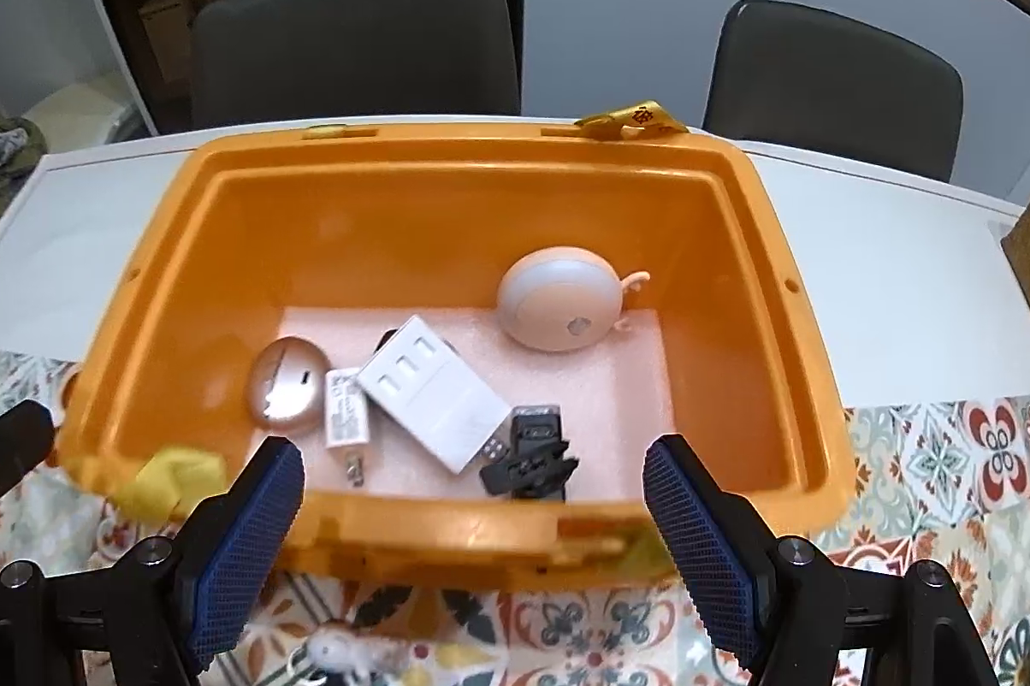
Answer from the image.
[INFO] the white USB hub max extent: 8cm.
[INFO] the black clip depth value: 26cm.
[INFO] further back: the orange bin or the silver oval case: The silver oval case.
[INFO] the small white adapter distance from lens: 27cm.
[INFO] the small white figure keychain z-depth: 21cm.
